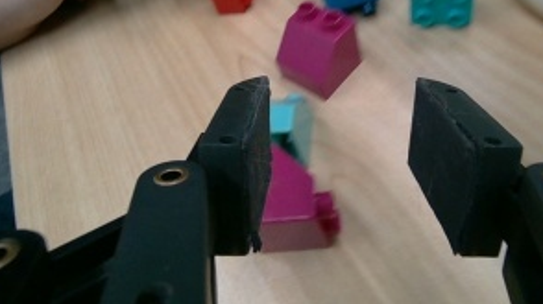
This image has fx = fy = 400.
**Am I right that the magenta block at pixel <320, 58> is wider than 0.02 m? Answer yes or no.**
Yes

